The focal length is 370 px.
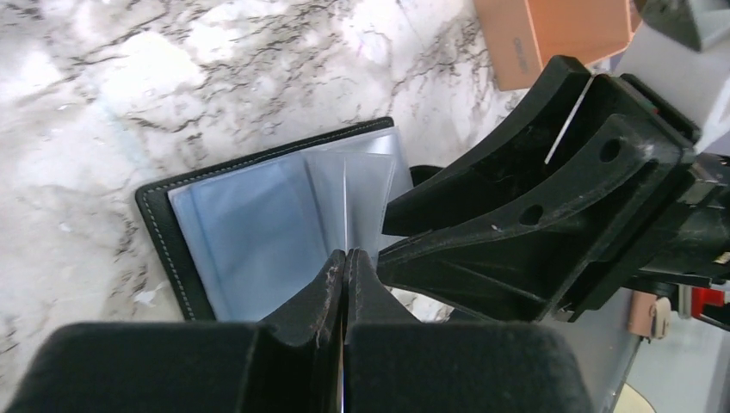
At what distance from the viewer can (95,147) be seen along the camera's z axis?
0.495 ft

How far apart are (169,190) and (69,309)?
0.061 metres

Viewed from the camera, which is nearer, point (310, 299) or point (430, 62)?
point (310, 299)

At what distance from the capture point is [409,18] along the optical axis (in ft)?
0.849

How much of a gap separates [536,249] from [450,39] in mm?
203

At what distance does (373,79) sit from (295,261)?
12.7cm

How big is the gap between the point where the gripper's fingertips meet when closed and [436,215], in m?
0.069

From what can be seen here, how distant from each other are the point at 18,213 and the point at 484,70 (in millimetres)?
323

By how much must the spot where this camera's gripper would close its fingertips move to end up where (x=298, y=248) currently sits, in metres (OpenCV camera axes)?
(-0.031, 0.002, 0.056)

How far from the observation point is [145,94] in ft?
0.526

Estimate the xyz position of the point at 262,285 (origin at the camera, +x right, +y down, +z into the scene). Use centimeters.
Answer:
(-5.5, 3.9, 19.5)

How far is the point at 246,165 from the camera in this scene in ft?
0.621

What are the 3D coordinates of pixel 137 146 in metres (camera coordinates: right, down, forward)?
(-0.100, -0.028, 0.160)

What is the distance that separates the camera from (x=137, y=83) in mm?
158

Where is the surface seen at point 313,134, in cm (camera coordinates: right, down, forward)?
(-3.2, -4.5, 21.8)

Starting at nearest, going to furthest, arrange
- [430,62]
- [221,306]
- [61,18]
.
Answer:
[61,18], [221,306], [430,62]

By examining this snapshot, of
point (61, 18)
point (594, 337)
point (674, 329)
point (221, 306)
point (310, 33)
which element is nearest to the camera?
point (61, 18)

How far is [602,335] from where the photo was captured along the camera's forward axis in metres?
0.641

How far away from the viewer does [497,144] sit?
175 mm

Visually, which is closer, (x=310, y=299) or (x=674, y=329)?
(x=310, y=299)

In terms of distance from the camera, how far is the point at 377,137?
23.2 cm

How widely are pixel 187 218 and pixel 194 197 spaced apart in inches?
0.39

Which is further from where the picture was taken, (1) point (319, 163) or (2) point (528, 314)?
(1) point (319, 163)

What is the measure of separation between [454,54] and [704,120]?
0.672 feet

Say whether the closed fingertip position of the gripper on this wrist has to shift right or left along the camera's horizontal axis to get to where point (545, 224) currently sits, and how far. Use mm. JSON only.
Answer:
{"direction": "right", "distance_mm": 70}

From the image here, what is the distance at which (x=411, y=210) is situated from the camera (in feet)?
0.658

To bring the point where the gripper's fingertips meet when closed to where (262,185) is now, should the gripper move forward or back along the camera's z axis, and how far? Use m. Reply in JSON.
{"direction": "forward", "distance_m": 0.041}
